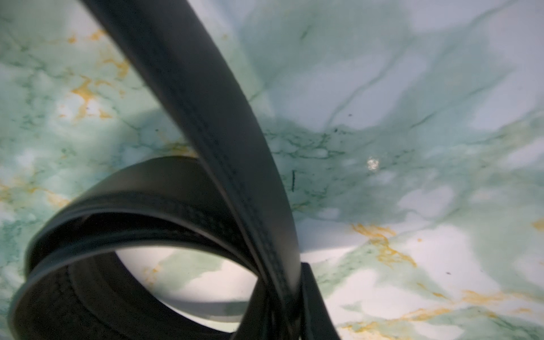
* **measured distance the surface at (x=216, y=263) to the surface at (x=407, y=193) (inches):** 4
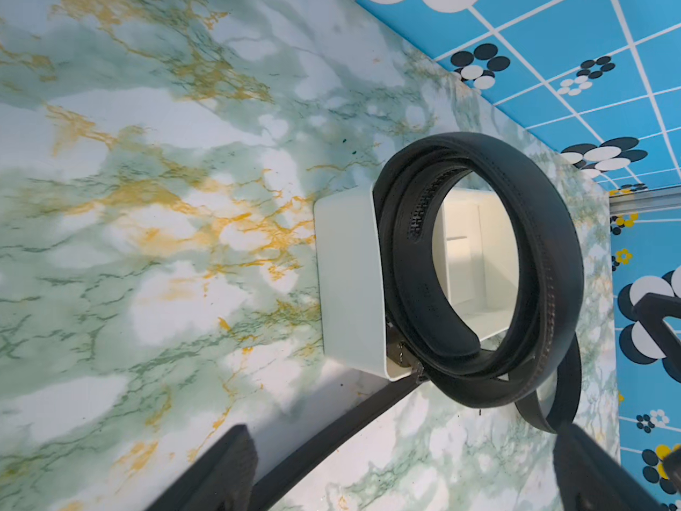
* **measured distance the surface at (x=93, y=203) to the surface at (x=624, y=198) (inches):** 36
